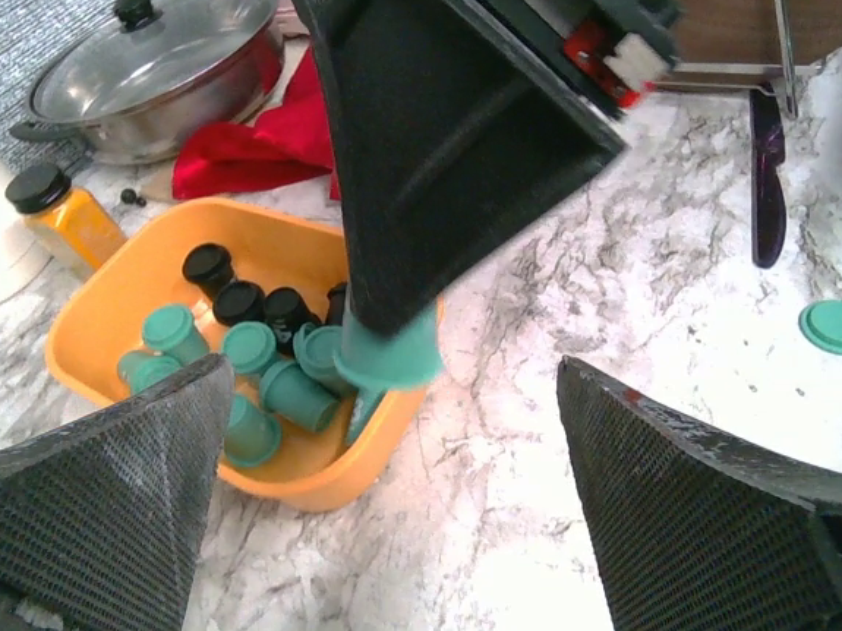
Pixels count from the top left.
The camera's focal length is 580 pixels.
Input: Quick question: if the gripper goes left, does it move away from the red cloth seen at (277, 151)? Write 1 for yes and 0 for no.
Output: 0
Input: To get the orange basket seen at (277, 249) to the horizontal middle of the wrist-camera image, which way does it need to be moved sideways?
Output: right
Input: Ignoring horizontal offset, is the orange basket seen at (277, 249) down or up from the red cloth seen at (277, 151) in the frame?
Output: down
